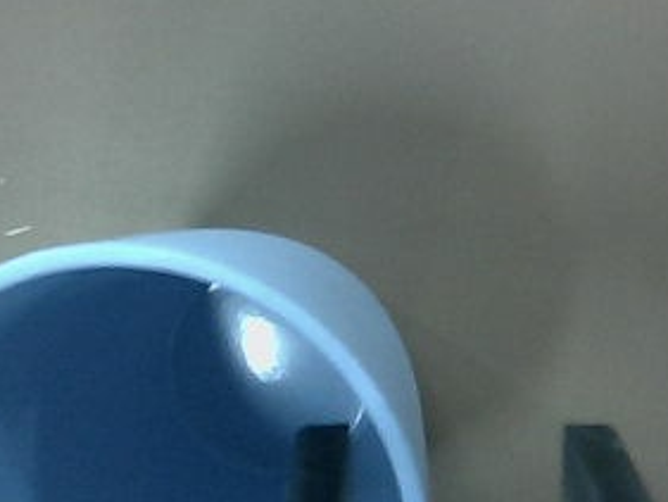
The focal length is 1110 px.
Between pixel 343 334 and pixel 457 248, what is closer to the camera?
pixel 343 334

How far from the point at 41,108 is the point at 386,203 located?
78 mm

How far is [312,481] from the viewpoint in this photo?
0.14 m

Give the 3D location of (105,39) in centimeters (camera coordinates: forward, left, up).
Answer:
(24.1, 4.9, 4.5)

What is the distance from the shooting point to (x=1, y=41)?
24.4 centimetres

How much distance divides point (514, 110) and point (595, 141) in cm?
1.8

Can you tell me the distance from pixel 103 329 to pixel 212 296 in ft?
0.10

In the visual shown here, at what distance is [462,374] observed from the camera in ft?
0.78

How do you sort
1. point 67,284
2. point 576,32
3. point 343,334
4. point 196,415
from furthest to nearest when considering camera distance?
point 196,415 → point 576,32 → point 67,284 → point 343,334

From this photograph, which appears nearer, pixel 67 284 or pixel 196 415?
pixel 67 284

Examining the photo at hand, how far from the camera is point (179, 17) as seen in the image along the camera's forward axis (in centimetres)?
23.8

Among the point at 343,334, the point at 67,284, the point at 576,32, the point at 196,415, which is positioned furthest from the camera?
the point at 196,415

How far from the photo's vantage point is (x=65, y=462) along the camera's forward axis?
0.668 feet

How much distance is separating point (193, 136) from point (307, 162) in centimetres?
2.5

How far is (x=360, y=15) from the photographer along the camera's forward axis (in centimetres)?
23.2

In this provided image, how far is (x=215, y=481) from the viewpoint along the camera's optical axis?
0.24m

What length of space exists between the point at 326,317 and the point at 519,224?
89mm

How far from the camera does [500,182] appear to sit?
233 millimetres

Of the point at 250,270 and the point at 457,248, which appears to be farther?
the point at 457,248

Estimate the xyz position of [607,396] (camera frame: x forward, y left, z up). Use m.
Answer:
(0.235, -0.058, -0.031)

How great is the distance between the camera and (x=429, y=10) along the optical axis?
230 mm

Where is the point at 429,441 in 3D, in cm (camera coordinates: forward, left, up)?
(24.1, -2.1, -4.1)
